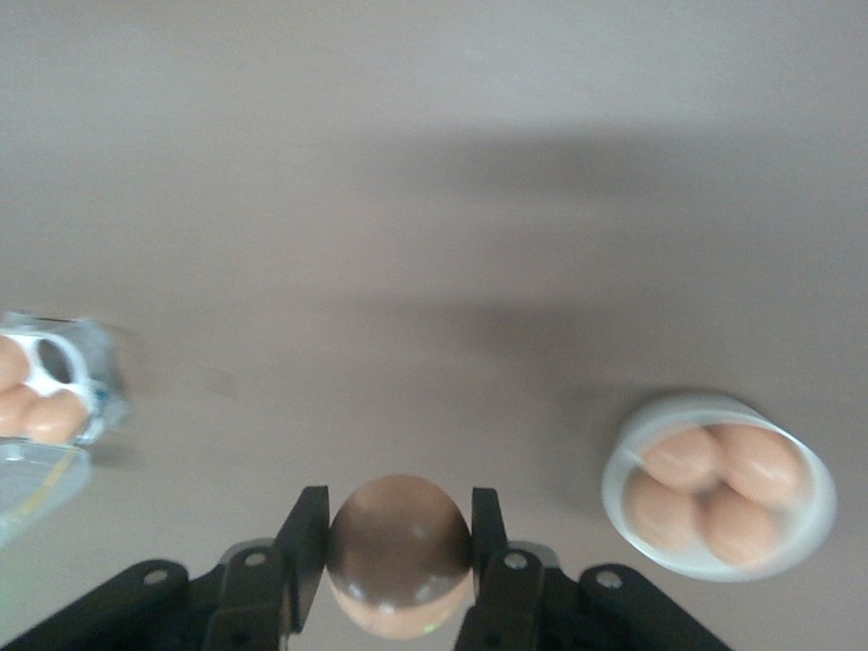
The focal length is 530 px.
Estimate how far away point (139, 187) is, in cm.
36.7
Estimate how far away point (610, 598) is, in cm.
10.2
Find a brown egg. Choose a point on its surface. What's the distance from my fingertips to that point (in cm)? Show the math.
Where the fingertips would meet: at (402, 518), depth: about 16.4 cm
Brown egg: at (682, 460), depth: about 30.0 cm
Forward = object depth - fingertip depth = 30.0 - 16.4 = 13.6 cm
Right of the fingertips: about 15.2 cm
Down from the fingertips: about 1.7 cm
Straight-line distance = sqrt(forward^2 + right^2 + down^2) = sqrt(13.6^2 + 15.2^2 + 1.7^2) = 20.5 cm
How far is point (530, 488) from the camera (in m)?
0.392
